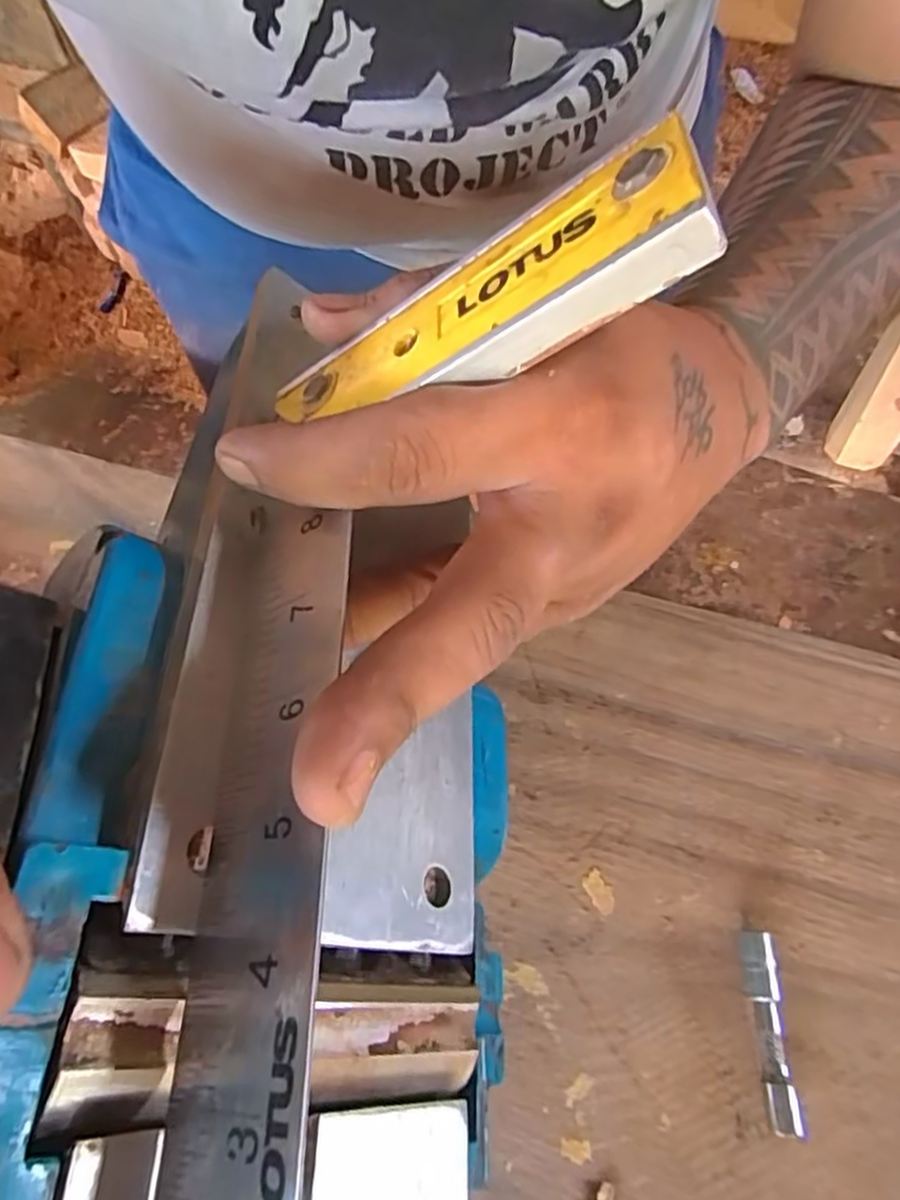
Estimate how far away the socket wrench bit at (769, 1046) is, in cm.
24.4
